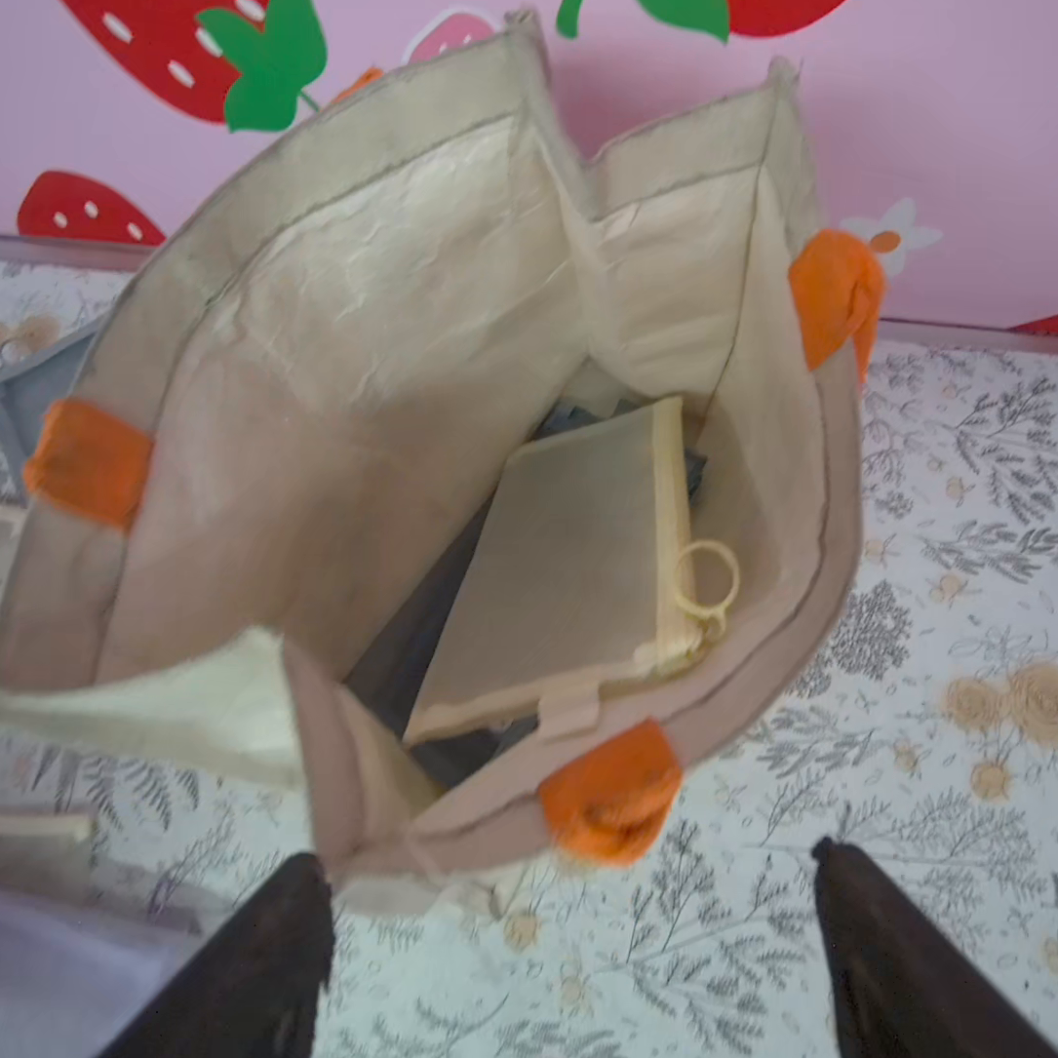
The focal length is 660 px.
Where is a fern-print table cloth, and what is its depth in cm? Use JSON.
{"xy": [1020, 728], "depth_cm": 38.1}
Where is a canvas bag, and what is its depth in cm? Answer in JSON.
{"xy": [350, 338], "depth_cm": 34.2}
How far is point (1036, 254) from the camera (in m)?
0.43
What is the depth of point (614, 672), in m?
0.22
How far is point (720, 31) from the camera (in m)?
0.34
